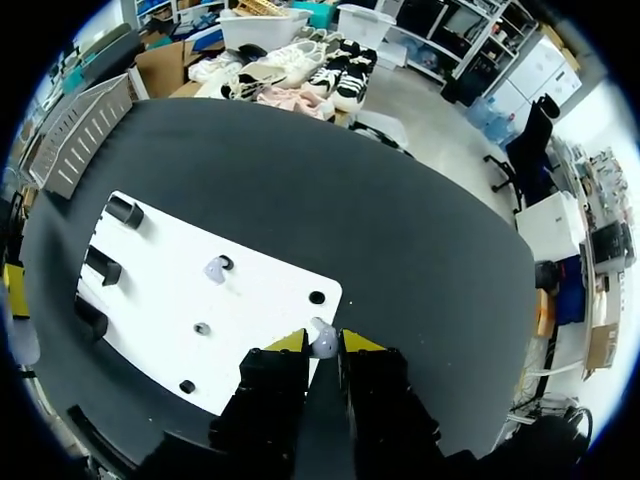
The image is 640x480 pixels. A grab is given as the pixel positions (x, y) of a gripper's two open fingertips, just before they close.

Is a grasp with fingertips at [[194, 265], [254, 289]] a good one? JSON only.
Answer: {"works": true}

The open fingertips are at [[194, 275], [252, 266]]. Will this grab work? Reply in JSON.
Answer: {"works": true}

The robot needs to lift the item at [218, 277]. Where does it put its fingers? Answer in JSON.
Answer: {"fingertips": [[204, 279], [242, 271]]}

